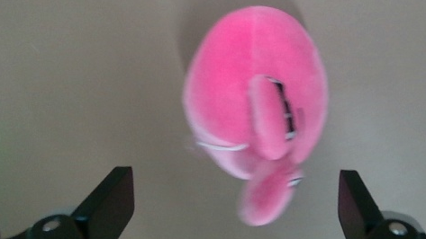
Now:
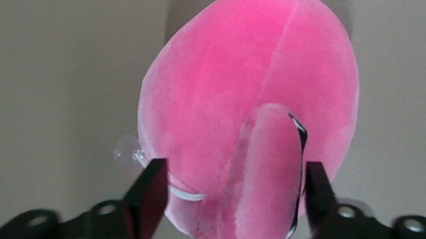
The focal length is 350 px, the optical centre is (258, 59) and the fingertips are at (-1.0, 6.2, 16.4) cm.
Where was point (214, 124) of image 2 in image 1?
[234, 102]
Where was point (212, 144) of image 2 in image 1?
[237, 112]
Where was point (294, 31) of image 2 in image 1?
[259, 33]
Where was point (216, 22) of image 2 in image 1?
[212, 47]
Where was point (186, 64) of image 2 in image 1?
[206, 78]
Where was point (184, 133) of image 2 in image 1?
[220, 115]
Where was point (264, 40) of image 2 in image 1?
[243, 46]
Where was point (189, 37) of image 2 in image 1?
[201, 62]
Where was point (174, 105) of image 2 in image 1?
[208, 103]
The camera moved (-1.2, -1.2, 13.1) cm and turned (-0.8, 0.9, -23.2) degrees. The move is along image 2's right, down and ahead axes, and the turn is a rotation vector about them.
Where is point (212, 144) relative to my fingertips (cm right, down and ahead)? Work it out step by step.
Match in image 1: (237, 112)
Lens distortion: small
Corrected for the turn = (237, 112) rotated by (0.8, -0.9, 23.2) degrees = (213, 94)
Shift in y = 94 − 144 = -50 px
Pixels from centre = 94 − 59 = 35 px
Depth = (focal length × move down − pixels from centre × move ahead) / shift = (350 × (-1.2) − 35 × 13.1) / (-50) = (-420 − 458.5) / (-50) = -878.5 / (-50) = 17.6 cm
Right of the camera = (x − centre x) × depth / focal length = (212 − 258) × 17.6 / 350 = -2.3 cm
Down from the camera = (y − centre y) × depth / focal length = (144 − 59) × 17.6 / 350 = 4.3 cm
Offset = (right, down, depth) − fingertips = (-2.3, 4.3, 17.6) − (-1.0, 6.2, 16.4) = (-1.3, -1.9, 1.2) cm
Between the fingers? no
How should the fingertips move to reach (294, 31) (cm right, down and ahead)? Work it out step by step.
Match in image 1: (259, 33)
Lens distortion: small
Corrected for the turn = (259, 33) rotated by (0.8, -0.9, 23.2) degrees = (265, 30)
Shift in x = 265 − 294 = -29 px
Pixels from centre = 265 − 258 = 7 px
Depth = (focal length × move right − pixels from centre × move ahead) / shift = (350 × (-1.2) − 7 × 13.1) / (-29) = (-420 − 91.7) / (-29) = -511.7 / (-29) = 17.6 cm
Right of the camera = (x − centre x) × depth / focal length = (294 − 258) × 17.6 / 350 = 1.8 cm
Down from the camera = (y − centre y) × depth / focal length = (31 − 59) × 17.6 / 350 = -1.4 cm
Offset = (right, down, depth) − fingertips = (1.8, -1.4, 17.6) − (-1.0, 6.2, 16.4) = (2.8, -7.6, 1.2) cm
Between the fingers? no
